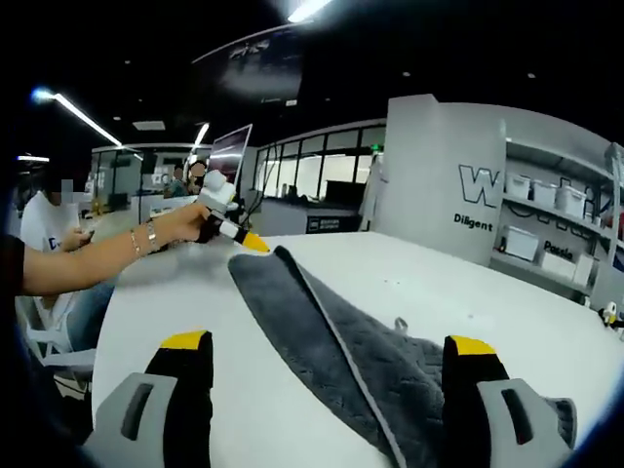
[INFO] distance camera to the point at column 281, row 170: 5.69 meters
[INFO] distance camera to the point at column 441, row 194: 2.28 meters
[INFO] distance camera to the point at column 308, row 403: 0.16 meters
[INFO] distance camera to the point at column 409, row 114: 2.34 meters
